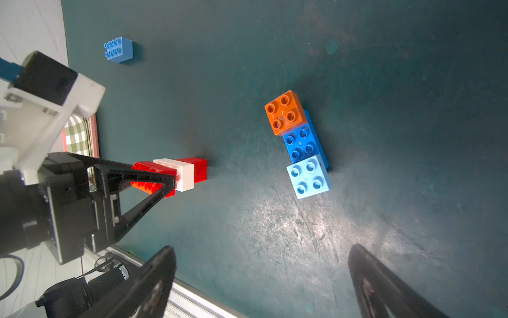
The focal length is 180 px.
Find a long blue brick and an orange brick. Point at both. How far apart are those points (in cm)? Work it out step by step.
Long blue brick: pixel (302, 142), depth ≈ 19.1 cm
Orange brick: pixel (284, 110), depth ≈ 17.8 cm
Gap in the image plane ≈ 3.6 cm
Depth gap = 19.1 − 17.8 = 1.3 cm
Total distance = √(gap in the image plane² + depth gap²) = √(3.6² + 1.3²) = 3.8 cm
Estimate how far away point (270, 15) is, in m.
0.220
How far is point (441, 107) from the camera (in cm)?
15.1
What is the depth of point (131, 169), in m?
0.181
